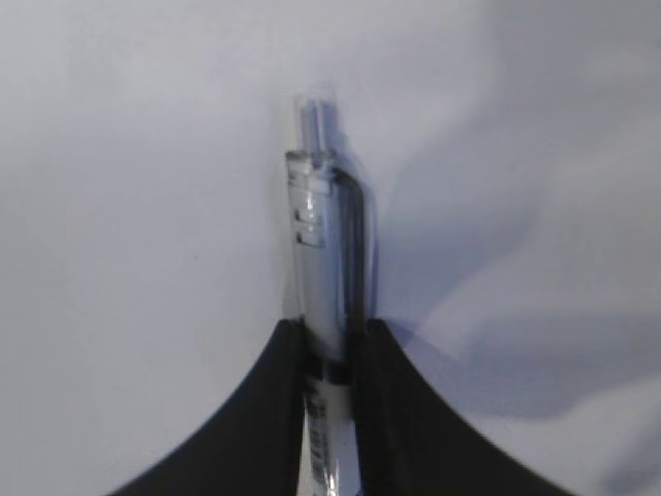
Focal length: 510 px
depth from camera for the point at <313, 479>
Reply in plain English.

Along the camera's viewing axis, the point at <313, 479> is 120 millimeters out.

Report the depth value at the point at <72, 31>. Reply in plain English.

From the lens, the point at <72, 31> is about 108 millimeters away.

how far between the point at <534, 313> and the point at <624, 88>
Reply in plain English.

Taking depth into account, the point at <534, 313> and the point at <624, 88> are 51 millimeters apart.

